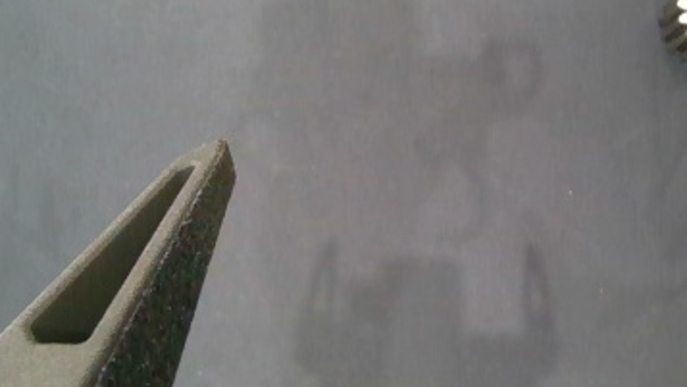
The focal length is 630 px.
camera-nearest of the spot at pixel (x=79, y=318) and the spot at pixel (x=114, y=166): The spot at pixel (x=79, y=318)
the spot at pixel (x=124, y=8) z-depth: 0.355 metres
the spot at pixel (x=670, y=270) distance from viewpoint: 0.318 metres
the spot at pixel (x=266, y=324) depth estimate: 0.337 metres
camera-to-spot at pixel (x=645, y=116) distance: 0.325 metres
